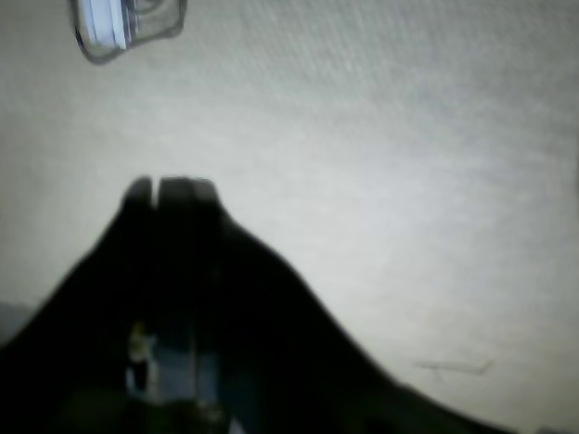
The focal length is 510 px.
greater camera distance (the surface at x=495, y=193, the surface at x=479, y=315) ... The surface at x=479, y=315.
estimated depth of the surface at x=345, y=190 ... 37 inches.
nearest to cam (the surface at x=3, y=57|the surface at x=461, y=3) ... The surface at x=461, y=3.
